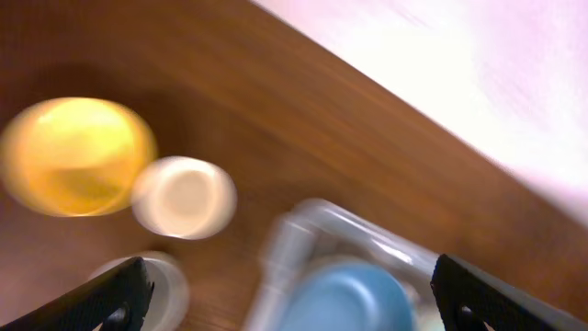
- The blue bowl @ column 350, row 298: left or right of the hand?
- Right, that's it.
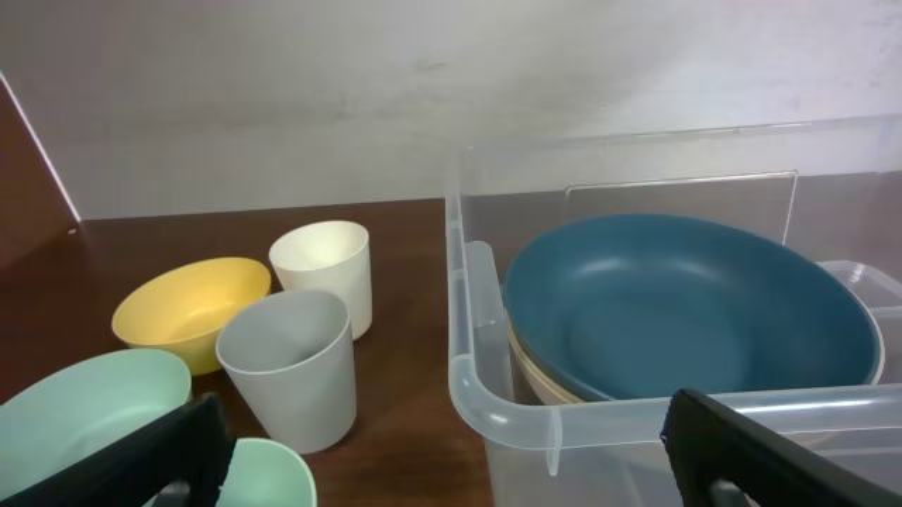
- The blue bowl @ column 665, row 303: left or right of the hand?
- Right, that's it.
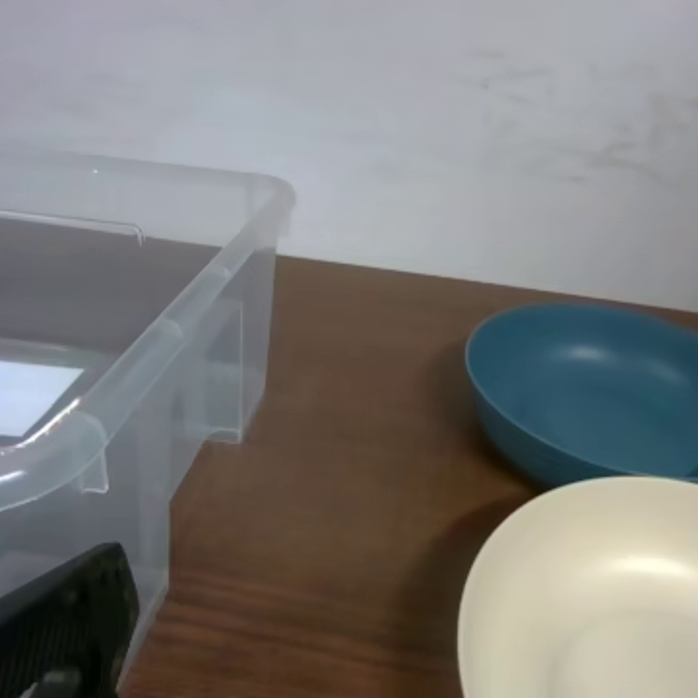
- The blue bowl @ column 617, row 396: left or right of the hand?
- Right, that's it.
